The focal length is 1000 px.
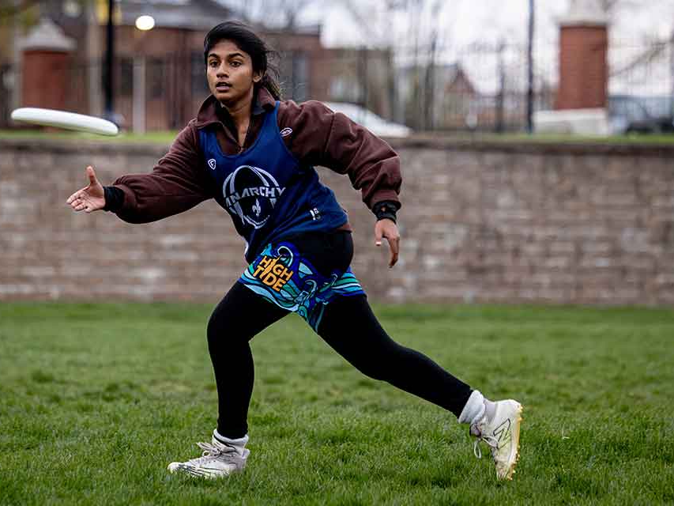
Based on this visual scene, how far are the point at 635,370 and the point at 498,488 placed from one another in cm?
448

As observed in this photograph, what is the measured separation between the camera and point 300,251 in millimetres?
4159

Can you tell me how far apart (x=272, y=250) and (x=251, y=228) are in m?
0.19

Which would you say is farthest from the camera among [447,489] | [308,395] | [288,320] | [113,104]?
[113,104]

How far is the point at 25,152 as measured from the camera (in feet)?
45.5

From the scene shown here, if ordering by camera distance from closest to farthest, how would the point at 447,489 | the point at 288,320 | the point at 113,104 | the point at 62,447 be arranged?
the point at 447,489 < the point at 62,447 < the point at 288,320 < the point at 113,104

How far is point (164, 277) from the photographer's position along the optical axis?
1402cm

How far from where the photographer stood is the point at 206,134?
4348 millimetres

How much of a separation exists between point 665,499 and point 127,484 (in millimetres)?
2183

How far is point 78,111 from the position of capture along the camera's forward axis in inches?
765

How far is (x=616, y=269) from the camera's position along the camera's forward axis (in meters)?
14.5

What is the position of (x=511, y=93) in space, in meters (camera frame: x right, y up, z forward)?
(3.01, 2.75, 17.33)

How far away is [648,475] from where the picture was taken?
430 centimetres

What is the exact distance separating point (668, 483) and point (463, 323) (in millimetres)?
8168

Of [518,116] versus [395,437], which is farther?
[518,116]

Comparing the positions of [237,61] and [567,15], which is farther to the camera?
[567,15]

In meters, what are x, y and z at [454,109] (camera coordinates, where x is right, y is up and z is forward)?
(2.03, 2.47, 17.30)

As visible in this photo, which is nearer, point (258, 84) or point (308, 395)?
point (258, 84)

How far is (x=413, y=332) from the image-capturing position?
11.0 meters

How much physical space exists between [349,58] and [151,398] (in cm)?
1226

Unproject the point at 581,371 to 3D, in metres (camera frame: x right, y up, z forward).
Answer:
(2.01, -0.97, 8.27)

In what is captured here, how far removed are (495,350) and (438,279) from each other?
16.2 feet

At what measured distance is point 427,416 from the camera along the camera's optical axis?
589 centimetres
